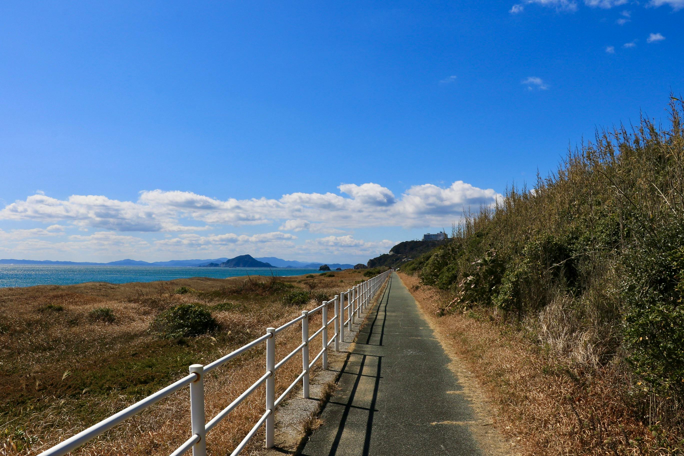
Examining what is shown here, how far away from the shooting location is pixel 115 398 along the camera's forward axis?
787cm

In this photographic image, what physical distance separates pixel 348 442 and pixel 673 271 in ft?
14.1

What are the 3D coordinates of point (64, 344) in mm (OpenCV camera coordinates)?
(-8651, 3630, 12875)

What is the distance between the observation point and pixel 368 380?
7.21 metres

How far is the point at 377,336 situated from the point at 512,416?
6355 millimetres

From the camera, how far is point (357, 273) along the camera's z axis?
227ft

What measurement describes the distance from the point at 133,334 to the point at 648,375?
48.2 feet

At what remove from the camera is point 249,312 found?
61.1 ft

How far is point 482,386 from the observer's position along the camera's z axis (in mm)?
6793

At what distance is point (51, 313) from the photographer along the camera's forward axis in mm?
17500

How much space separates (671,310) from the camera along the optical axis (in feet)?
14.5

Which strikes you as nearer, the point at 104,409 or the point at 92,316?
the point at 104,409

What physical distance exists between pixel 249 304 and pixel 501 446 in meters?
18.3

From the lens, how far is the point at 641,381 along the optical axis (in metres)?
4.74

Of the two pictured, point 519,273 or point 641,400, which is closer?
point 641,400

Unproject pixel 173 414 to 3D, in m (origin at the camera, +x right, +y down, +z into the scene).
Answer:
(-2.65, 2.92, 6.48)

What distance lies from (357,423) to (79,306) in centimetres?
1934

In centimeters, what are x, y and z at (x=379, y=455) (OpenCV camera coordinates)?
(40, 243, 441)

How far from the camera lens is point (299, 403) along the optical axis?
585 centimetres

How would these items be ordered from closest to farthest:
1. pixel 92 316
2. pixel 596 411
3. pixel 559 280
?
1. pixel 596 411
2. pixel 559 280
3. pixel 92 316

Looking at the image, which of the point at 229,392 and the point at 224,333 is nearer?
the point at 229,392

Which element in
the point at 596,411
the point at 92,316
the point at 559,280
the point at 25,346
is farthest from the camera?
the point at 92,316

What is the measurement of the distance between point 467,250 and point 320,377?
35.6ft
